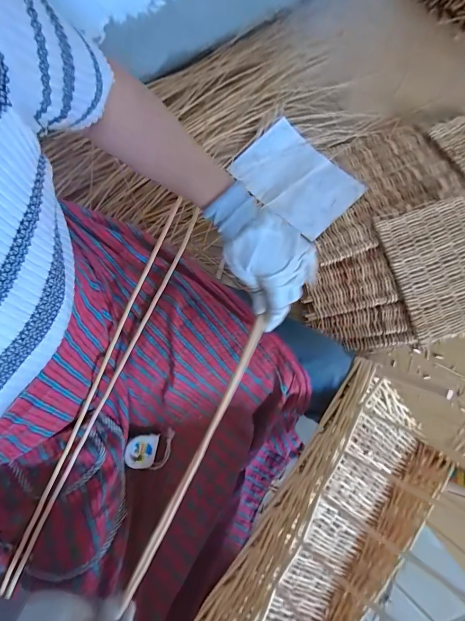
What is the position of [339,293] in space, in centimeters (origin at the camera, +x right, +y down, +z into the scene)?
(26.7, -4.2, 81.2)

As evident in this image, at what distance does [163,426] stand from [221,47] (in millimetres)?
1066

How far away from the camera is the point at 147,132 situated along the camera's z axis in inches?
13.89

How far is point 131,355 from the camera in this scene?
0.469 meters

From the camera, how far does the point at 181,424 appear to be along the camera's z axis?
52.0cm

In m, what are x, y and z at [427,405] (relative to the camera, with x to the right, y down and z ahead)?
(0.453, 0.219, 0.756)

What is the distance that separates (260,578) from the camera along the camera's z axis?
15.88 inches

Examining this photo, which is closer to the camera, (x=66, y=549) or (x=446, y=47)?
(x=66, y=549)

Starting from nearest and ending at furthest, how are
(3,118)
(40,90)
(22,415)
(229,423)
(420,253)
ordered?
1. (3,118)
2. (40,90)
3. (22,415)
4. (229,423)
5. (420,253)

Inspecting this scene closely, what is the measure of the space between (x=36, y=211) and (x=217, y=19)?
40.28 inches

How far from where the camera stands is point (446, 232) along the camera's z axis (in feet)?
2.668

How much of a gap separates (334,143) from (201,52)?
0.477m

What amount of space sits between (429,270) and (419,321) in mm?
130

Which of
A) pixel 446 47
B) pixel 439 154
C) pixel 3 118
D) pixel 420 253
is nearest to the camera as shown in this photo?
pixel 3 118

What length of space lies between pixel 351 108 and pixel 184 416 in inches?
39.15

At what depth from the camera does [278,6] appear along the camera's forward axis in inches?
39.82

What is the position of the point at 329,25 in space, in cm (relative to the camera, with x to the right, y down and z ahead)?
(32.3, -94.9, 108.9)

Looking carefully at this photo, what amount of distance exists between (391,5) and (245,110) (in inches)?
25.26

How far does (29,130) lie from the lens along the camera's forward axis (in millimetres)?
218

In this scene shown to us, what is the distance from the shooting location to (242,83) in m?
0.911

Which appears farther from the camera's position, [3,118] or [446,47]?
[446,47]

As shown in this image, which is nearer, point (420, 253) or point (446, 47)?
point (420, 253)

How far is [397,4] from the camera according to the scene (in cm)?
103.9
